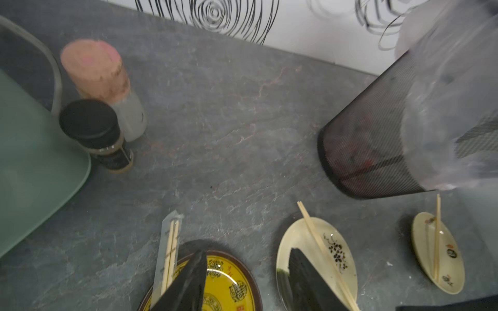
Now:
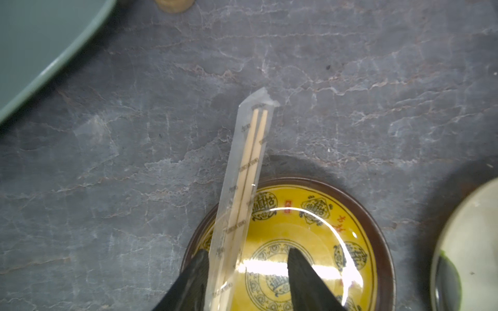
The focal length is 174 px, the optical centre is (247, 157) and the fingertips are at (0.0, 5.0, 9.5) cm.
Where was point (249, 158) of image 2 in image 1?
[170, 249]
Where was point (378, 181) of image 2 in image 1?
[246, 240]
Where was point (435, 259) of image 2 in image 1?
[276, 275]
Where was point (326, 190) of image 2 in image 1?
[218, 254]
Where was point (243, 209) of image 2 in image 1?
[169, 280]
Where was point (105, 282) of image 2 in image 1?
out of view
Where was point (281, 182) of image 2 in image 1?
[191, 256]
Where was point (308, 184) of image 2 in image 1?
[208, 253]
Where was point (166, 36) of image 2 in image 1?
[114, 186]
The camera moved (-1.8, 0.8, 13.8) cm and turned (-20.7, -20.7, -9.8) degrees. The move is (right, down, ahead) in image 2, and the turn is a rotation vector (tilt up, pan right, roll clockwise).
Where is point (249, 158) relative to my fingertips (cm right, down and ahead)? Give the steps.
Same point in image 1: (170, 249)
Lens distortion: small
Corrected for the turn = (170, 249) rotated by (20.7, 20.7, 9.8) degrees = (235, 168)
Disparity in x = 235 - 249 = -14 px
Pixels from centre = 235 - 247 = -12 px
Depth = (focal length * move right - pixels from centre * move ahead) / disparity = (174 * (-1.8) - (-12) * 13.8) / (-14) = (-313.2 - (-165.6)) / (-14) = -147.6 / (-14) = 10.5 cm
Right of the camera = (x - centre x) * depth / focal length = (249 - 247) * 10.5 / 174 = 0.1 cm
Down from the camera = (y - centre y) * depth / focal length = (158 - 157) * 10.5 / 174 = 0.1 cm
Offset = (right, down, depth) - fingertips = (0.1, 0.1, 10.5) - (0.0, 5.0, 9.5) = (0.1, -4.9, 1.0) cm
Would the fingertips close on that exact spot? no
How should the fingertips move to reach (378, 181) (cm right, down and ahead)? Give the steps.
Same point in image 1: (246, 240)
Lens distortion: small
Corrected for the turn = (246, 240) rotated by (20.7, 20.7, 9.8) degrees = (300, 178)
Disparity in x = 300 - 378 = -78 px
Pixels from centre = 300 - 247 = 53 px
Depth = (focal length * move right - pixels from centre * move ahead) / disparity = (174 * (-1.8) - 53 * 13.8) / (-78) = (-313.2 - 731.4) / (-78) = -1044.6 / (-78) = 13.4 cm
Right of the camera: about 10.2 cm
Down from the camera: about 1.7 cm
Offset = (right, down, depth) - fingertips = (10.2, 1.7, 13.4) - (0.0, 5.0, 9.5) = (10.2, -3.3, 3.9) cm
Would the fingertips close on that exact spot? no
